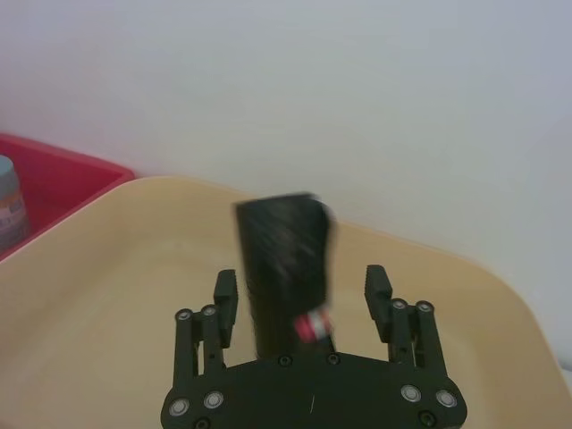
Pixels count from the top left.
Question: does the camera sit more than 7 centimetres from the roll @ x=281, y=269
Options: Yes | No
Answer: Yes

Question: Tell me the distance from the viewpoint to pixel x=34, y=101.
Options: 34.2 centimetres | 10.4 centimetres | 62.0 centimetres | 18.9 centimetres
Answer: 34.2 centimetres

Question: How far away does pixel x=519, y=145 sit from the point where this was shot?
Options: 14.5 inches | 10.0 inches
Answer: 10.0 inches

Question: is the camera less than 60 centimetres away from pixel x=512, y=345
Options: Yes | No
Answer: Yes

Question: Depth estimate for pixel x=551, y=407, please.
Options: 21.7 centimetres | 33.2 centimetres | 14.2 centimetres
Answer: 21.7 centimetres

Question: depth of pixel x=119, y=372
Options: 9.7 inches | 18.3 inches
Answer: 9.7 inches

